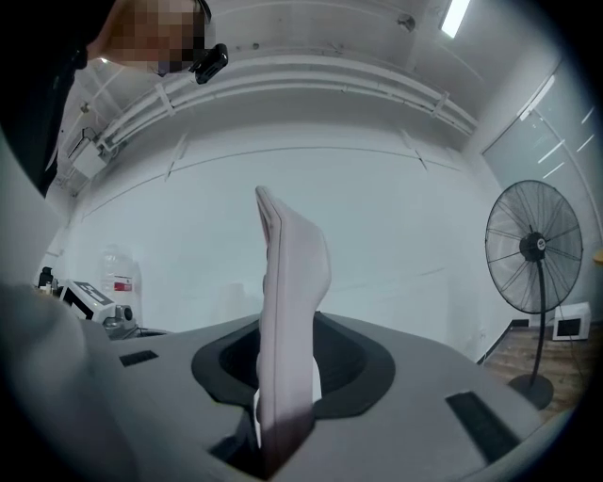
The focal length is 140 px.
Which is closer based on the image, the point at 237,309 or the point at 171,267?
the point at 237,309

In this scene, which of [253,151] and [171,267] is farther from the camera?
[253,151]

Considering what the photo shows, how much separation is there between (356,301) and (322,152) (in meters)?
1.091

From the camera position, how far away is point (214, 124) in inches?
48.10

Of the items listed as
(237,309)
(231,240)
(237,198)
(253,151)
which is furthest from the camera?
(253,151)

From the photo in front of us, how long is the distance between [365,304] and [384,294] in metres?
0.133

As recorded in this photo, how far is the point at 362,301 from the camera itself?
69.2 cm

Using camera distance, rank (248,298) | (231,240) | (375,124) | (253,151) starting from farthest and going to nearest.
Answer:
(375,124)
(253,151)
(231,240)
(248,298)

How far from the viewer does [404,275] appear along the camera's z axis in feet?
2.388

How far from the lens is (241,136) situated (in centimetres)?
111.0

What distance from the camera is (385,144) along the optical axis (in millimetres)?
1098

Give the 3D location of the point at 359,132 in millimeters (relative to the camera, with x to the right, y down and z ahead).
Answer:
(581, -1072, 1154)

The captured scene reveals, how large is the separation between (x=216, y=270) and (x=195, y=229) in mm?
331

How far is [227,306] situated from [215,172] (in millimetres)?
986

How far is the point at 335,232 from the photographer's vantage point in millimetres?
813

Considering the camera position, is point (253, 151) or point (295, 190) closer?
point (295, 190)

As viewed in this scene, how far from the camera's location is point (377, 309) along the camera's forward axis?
0.676 metres

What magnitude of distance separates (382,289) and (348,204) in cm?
54.9

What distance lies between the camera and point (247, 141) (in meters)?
1.082

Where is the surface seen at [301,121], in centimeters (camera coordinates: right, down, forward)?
(0.3, -118.8, 118.7)

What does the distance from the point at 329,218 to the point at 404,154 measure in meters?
1.090

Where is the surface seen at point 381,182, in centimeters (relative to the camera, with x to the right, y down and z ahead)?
(59.9, -43.4, 93.8)

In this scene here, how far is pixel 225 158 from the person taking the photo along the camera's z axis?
1007mm
